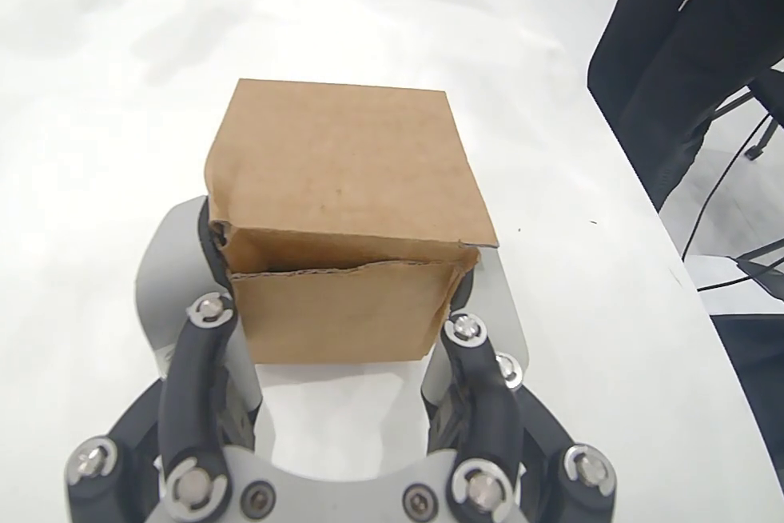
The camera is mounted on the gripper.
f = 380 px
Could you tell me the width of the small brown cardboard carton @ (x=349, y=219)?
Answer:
2.8 in
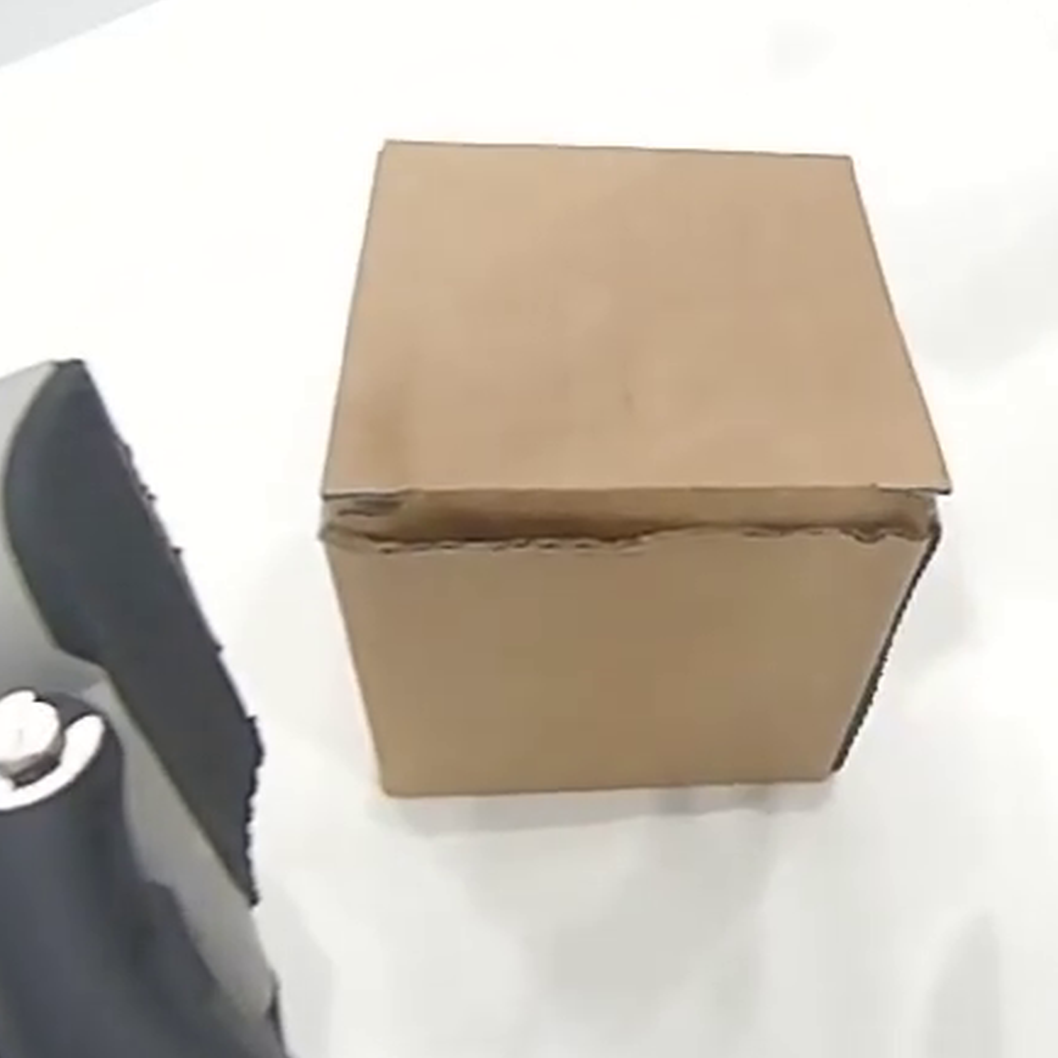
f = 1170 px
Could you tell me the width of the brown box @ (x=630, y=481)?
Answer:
3.1 in
